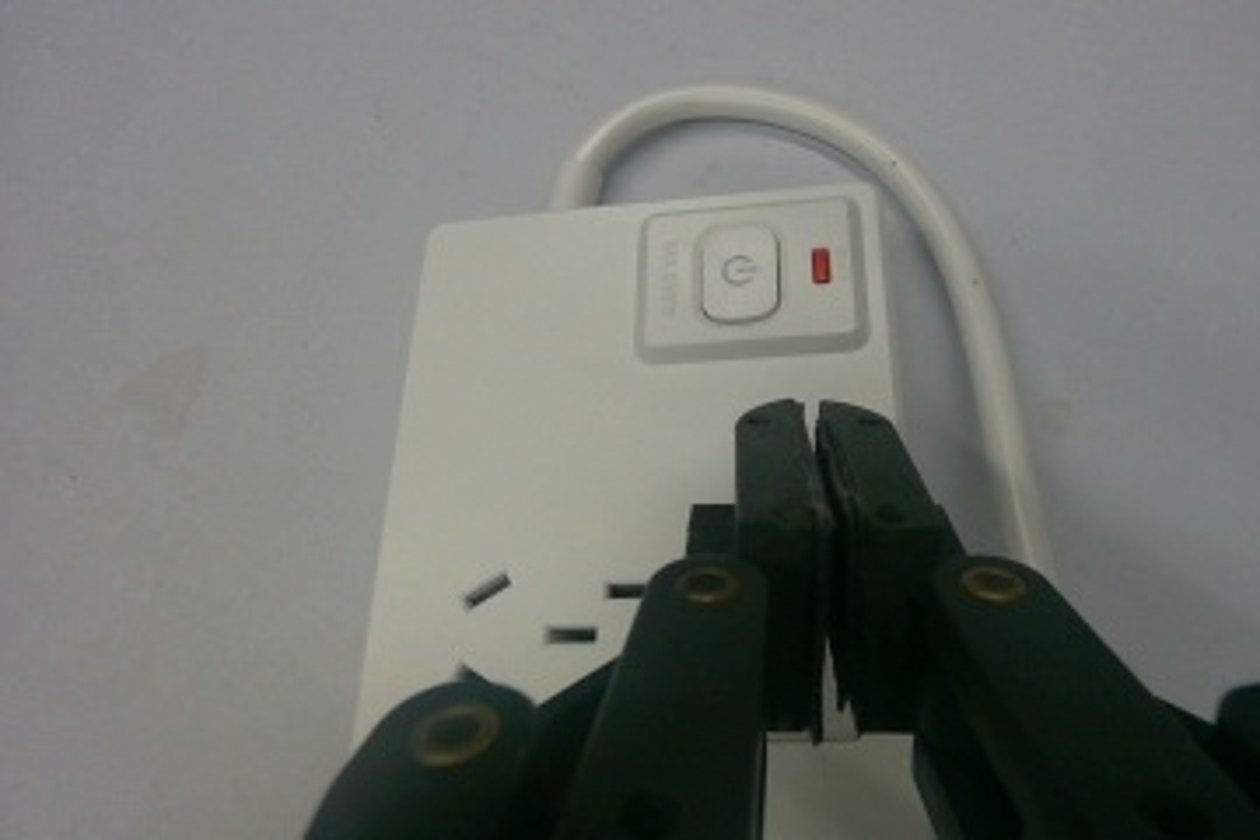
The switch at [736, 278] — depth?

The range from the camera to the switch at [736, 278] is 12.8 cm.

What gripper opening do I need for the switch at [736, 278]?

Width-wise, the switch at [736, 278] comes in at 1.3 cm.

